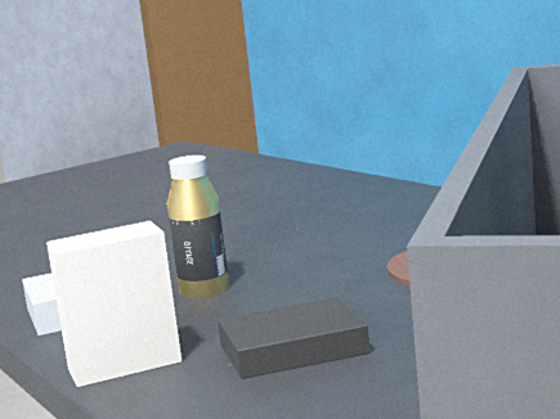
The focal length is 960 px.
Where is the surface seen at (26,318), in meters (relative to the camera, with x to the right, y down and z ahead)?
(-0.212, 0.091, 0.789)

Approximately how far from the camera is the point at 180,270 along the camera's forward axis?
796 mm

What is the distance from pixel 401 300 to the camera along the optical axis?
2.453 ft

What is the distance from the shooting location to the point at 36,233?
1054mm

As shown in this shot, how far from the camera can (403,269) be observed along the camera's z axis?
0.803m

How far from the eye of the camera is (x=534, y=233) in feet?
2.284

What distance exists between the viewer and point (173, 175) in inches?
30.75

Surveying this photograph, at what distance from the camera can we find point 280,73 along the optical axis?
1509 millimetres

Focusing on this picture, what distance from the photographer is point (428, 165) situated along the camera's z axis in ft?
4.223

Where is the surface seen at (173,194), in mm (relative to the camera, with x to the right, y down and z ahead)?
(-87, -12, 782)

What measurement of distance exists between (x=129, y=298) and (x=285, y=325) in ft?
0.355

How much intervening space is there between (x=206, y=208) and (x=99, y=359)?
17.9cm

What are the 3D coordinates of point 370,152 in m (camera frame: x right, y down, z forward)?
(0.126, -0.081, 1.377)

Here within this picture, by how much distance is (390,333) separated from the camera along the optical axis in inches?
27.04
